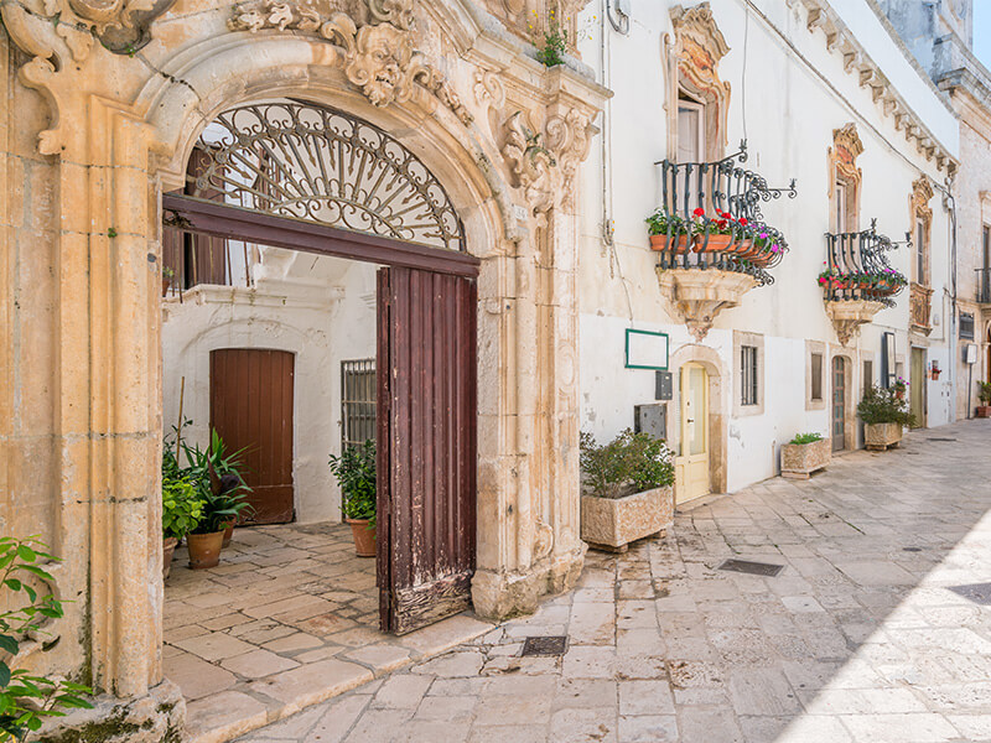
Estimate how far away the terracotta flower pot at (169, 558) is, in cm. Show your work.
Edge pixels: (174, 537), (164, 579)
Actual size ~ 33.1 cm
Size in the image = sqrt((174 - 164)**2 + (579 - 537)**2) = 43 px
Focal length ~ 700 px
Distance from the camera = focal length * actual size / size in the image = 700 * 33.1 / 43 = 538.8 cm
